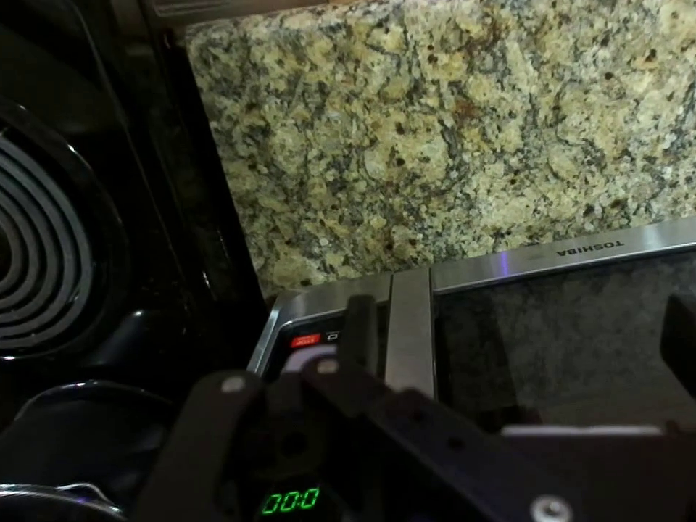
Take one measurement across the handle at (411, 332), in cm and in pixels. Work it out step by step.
Physical size: about 2.5 cm
Edge pixels: (388, 334), (432, 332)
Size in pixels = sqrt((432 - 388)^2 + (334 - 332)^2) = 44 px
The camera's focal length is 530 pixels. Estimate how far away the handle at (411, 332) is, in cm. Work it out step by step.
Distance from the camera = focal length * physical size / size in pixels = 530 * 2.5 / 44 = 30.1 cm
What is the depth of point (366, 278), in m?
0.433
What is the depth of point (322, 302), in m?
0.412
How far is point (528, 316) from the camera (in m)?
0.353
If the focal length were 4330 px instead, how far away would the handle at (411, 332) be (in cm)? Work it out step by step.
Distance from the camera = focal length * physical size / size in pixels = 4330 * 2.5 / 44 = 246.0 cm
